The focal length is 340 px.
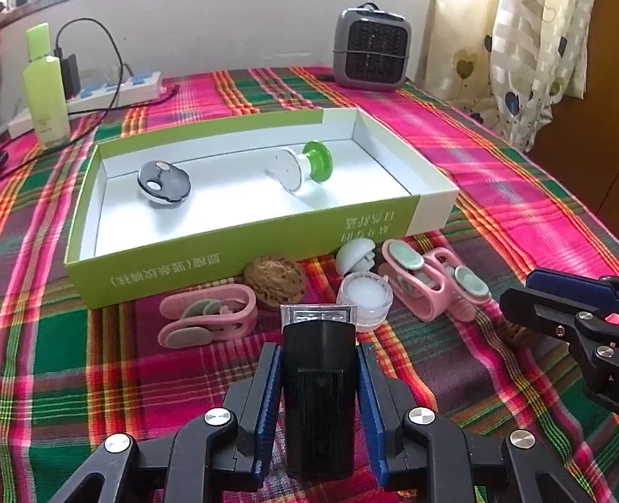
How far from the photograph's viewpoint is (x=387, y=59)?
440mm

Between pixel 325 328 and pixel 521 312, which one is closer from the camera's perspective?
pixel 325 328

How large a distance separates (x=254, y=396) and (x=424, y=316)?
0.112 meters

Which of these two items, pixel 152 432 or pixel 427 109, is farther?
pixel 427 109

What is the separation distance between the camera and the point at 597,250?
0.241 metres

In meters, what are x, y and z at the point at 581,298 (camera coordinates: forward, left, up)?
(0.130, -0.140, -0.022)

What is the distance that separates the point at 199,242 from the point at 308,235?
0.058 metres

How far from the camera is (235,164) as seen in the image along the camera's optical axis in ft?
0.879

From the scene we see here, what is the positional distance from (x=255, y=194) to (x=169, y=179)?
6.5cm

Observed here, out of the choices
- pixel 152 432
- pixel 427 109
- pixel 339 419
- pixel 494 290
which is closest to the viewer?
pixel 339 419

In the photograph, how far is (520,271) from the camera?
208 mm

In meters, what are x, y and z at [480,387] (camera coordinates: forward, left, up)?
(0.143, -0.086, -0.068)

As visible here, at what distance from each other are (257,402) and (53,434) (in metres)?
0.117

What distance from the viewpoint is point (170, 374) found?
0.455 feet

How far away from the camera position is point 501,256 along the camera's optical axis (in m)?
0.216

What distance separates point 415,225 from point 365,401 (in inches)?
5.85

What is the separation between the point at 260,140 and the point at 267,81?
0.819 feet

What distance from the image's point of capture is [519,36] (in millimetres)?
448

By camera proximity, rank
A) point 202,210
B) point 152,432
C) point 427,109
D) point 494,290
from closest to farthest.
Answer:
point 152,432 → point 494,290 → point 202,210 → point 427,109

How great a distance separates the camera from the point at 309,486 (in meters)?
0.109

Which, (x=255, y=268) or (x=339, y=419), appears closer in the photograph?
(x=339, y=419)

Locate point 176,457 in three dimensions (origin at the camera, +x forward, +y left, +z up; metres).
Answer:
(0.059, 0.029, -0.044)

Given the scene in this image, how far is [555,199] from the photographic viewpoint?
0.301 metres
